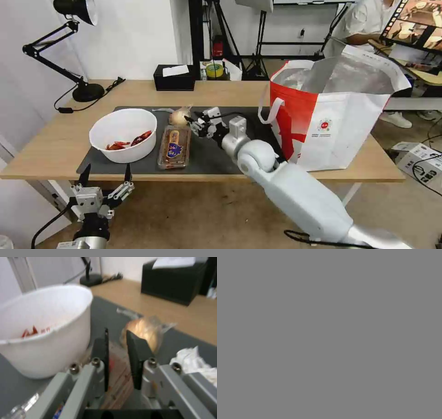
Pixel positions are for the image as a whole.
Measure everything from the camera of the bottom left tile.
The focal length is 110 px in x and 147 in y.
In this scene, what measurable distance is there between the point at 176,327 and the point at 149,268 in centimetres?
22.1

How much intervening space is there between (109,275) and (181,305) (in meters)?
0.511

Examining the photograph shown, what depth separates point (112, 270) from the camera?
0.772 meters

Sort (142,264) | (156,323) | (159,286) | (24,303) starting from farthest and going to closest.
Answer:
(142,264)
(159,286)
(24,303)
(156,323)

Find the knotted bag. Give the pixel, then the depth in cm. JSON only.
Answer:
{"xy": [145, 331], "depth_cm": 23.5}

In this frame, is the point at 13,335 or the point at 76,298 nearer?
the point at 13,335

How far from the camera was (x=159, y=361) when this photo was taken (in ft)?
0.804

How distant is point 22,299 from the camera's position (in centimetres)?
31.1

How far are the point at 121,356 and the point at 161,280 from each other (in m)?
0.328

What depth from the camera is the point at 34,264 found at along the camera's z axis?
0.765 m

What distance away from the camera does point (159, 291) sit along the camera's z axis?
0.447m

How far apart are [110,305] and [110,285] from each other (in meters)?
0.238

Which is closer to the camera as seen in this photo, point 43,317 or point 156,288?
point 43,317

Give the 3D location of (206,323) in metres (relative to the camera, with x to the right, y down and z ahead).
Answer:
(0.304, -0.034, 0.338)

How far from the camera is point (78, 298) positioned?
34.2cm

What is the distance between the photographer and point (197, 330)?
31.9 cm

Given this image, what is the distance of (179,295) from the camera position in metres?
0.401

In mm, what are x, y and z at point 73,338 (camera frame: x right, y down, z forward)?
(-72, 1, 224)
